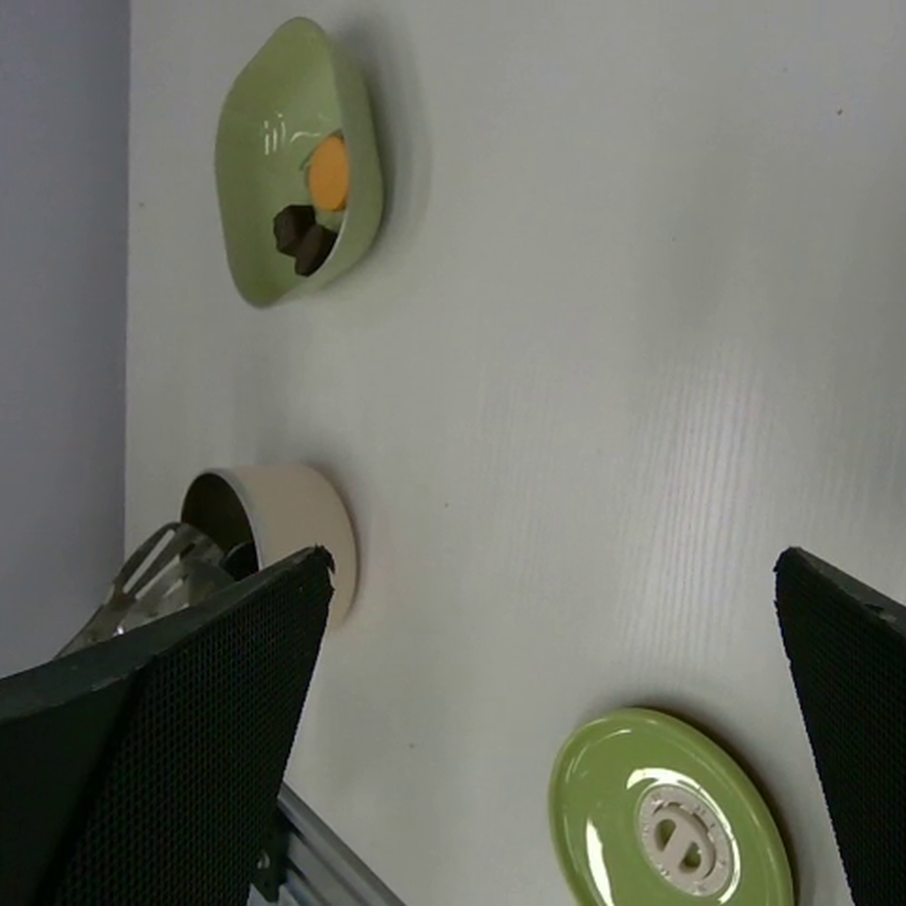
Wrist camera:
**Relative to the gripper, how far over to the left or right is the pale green dish seen at (x=299, y=93) in cm?**
Left: 15.7cm.

**After a 25cm push forward along its pointing axis, is the end effector still shy of the pale green dish seen at (x=299, y=93)? Answer yes or no.**
Yes.

**Hey, is the green lid within 40cm of your fingertips right now? Answer yes or no.**
Yes.

